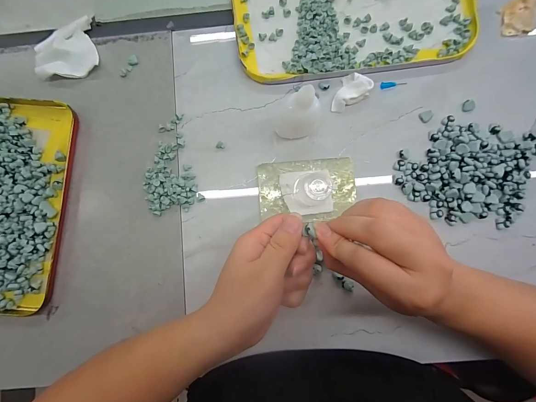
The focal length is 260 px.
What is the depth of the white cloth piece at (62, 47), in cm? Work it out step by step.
Opposite edges: (34, 50), (97, 50)
Actual size ≈ 7.7 cm
Size in pixels = 97 − 34 = 63 px
Distance = focal length × actual size ÷ size in pixels = 260 × 7.7 ÷ 63 = 31.8 cm
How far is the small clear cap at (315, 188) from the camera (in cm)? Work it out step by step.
Opposite edges: (293, 188), (332, 188)
Actual size ≈ 4.0 cm
Size in pixels = 332 − 293 = 39 px
Distance = focal length × actual size ÷ size in pixels = 260 × 4.0 ÷ 39 = 26.7 cm
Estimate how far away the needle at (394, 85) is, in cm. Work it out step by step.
Opposite edges: (379, 85), (407, 83)
Actual size ≈ 3.2 cm
Size in pixels = √((407 − 379)² + (85 − 83)²) = 28 px
Distance = focal length × actual size ÷ size in pixels = 260 × 3.2 ÷ 28 = 29.7 cm
